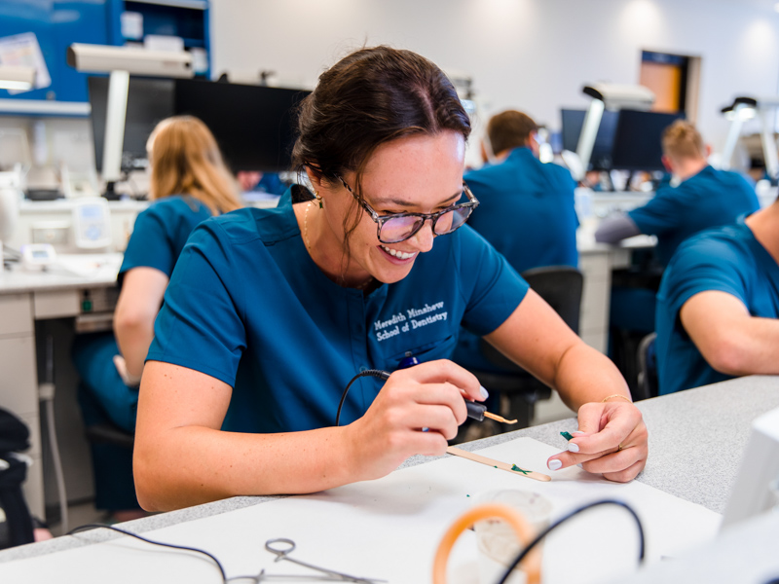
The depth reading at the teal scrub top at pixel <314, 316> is 1.29 m.
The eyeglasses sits 1.19 m from the camera.
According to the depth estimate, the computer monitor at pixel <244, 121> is 3.04 m from the camera.
